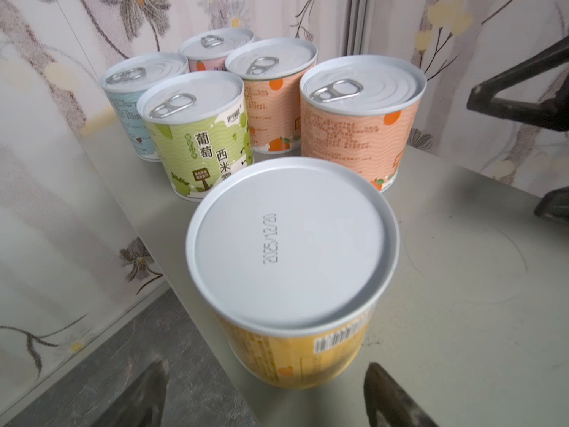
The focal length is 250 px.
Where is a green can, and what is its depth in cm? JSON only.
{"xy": [191, 110], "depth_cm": 16.6}
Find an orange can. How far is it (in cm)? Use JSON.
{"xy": [360, 92], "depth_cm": 15.4}
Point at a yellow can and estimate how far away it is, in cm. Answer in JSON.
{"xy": [292, 243], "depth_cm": 9.2}
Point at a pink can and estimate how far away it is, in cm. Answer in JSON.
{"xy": [206, 50], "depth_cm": 24.3}
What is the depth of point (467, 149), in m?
0.63
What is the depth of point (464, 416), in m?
0.10
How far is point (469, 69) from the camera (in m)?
0.54
